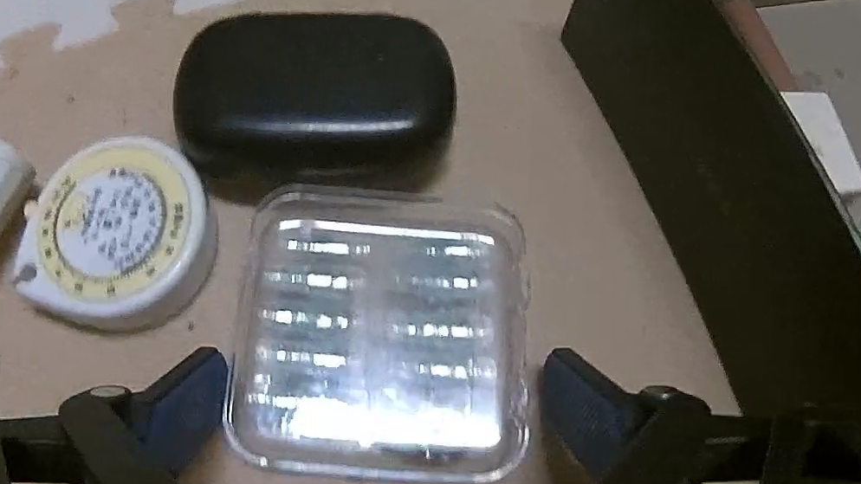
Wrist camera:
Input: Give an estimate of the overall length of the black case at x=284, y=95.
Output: 7.7 cm
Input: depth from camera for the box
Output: 13.2 cm
